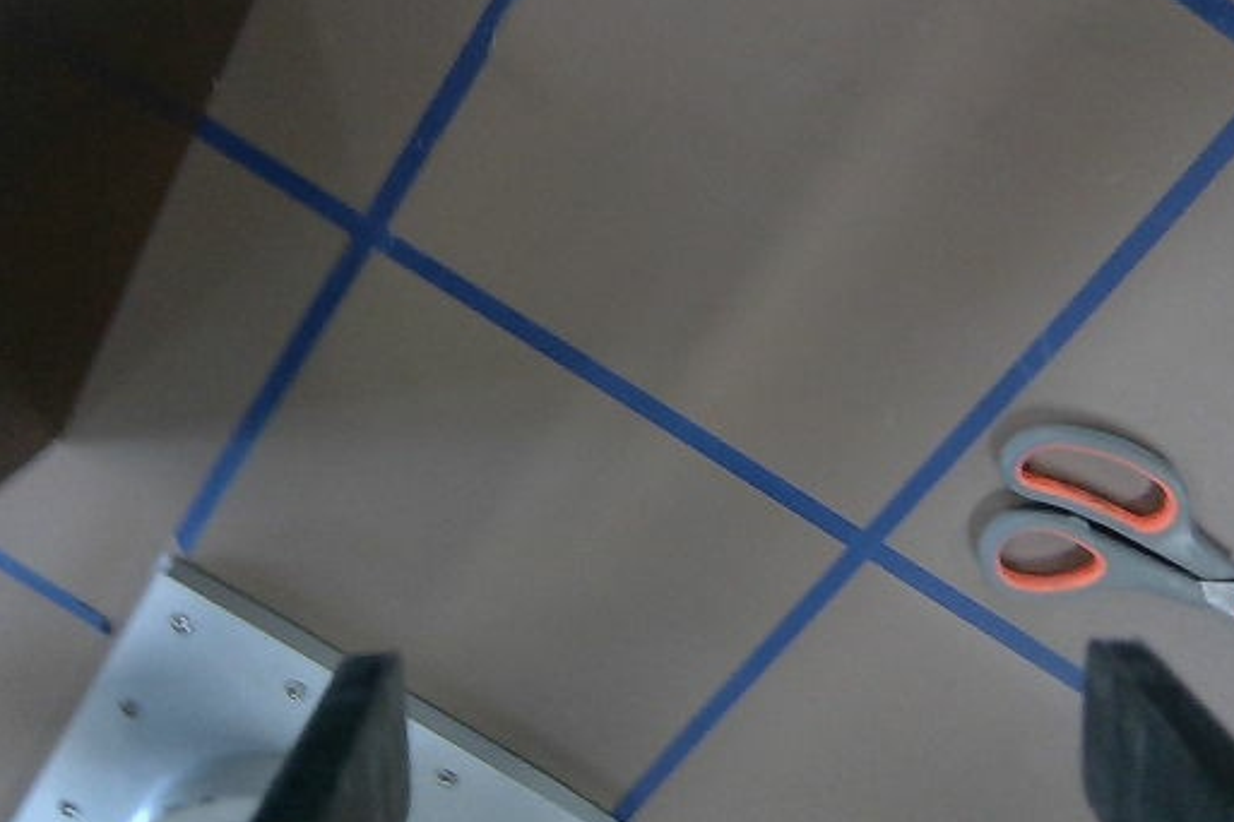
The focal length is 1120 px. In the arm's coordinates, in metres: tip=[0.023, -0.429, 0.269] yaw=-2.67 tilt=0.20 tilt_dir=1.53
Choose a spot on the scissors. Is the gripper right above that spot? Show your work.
Scissors: pixel (1148, 546)
Where the gripper would land: (761, 226)
Gap right in the picture ≈ 0.153 m
Gap up in the picture ≈ -0.132 m
Picture right, in the arm's axes = (cos(yaw), sin(yaw)) = (cos(-2.67), sin(-2.67)) = (-0.891, -0.454)
Picture up, in the arm's axes = (-sin(yaw), cos(yaw)) = (0.454, -0.891)
Move = gap right × picture right + gap up × picture up = 0.153 × (-0.891, -0.454) + (-0.132) × (0.454, -0.891) = (-0.196, 0.048) m
Goal = tip + move = (0.023, -0.429) + (-0.196, 0.048) = (-0.173, -0.381) m
Length of the move = √((-0.196)² + 0.048²) = 0.202 m
Lined up (within 0.02 m)? 0.202 ≥ 0.02, so no
